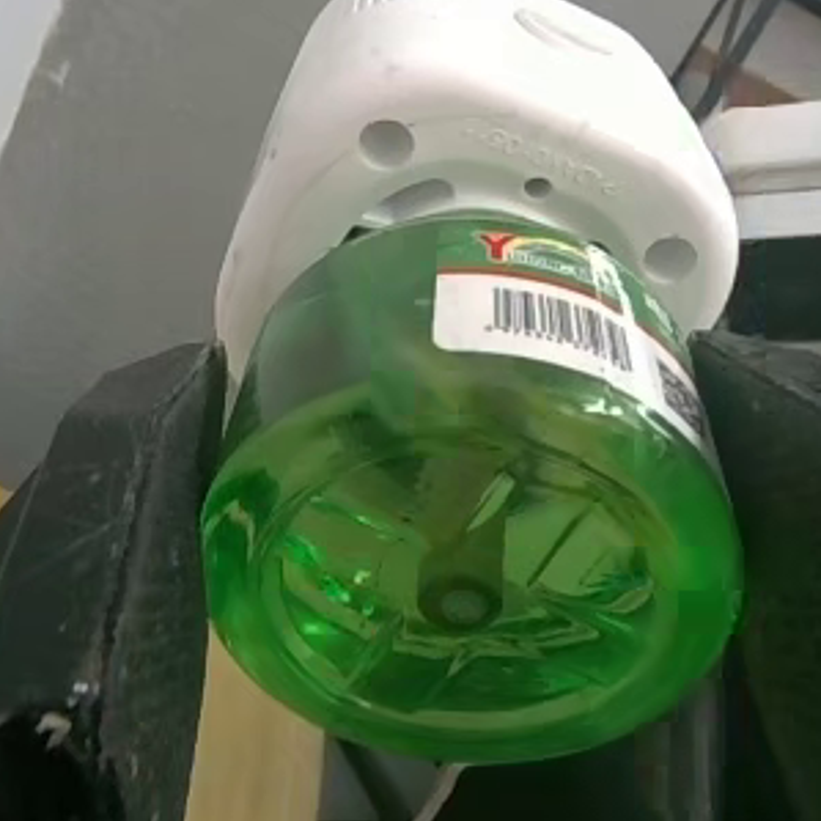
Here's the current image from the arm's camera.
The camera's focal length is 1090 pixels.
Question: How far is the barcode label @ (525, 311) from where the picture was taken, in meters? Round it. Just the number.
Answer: 0.08

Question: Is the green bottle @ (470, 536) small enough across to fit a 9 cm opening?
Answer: Yep

